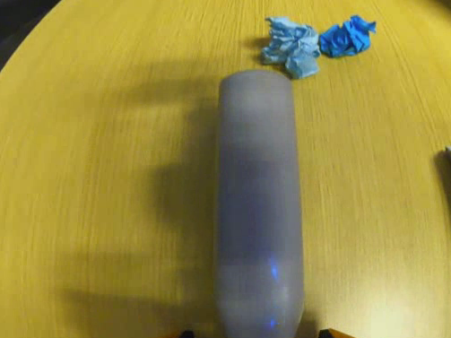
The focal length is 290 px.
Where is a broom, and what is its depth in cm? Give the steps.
Location: (258, 237)
Edges: (214, 296), (303, 296)
Size in the image = 303 - 214 = 89 px
Real size ≈ 3.7 cm
Distance = focal length · real size / size in the image = 290 · 3.7 / 89 = 12.1 cm
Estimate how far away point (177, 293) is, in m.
0.152
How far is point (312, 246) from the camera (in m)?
0.158
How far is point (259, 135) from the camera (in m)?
0.123
